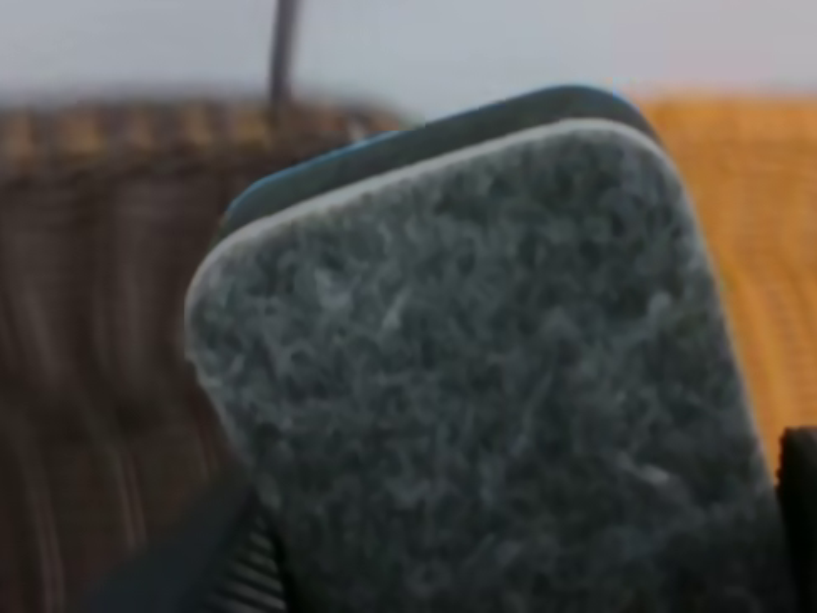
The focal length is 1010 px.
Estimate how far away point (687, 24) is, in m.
0.34
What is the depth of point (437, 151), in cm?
9.8
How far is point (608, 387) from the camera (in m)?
0.10
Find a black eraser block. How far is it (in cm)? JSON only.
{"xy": [491, 381], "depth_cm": 10.0}
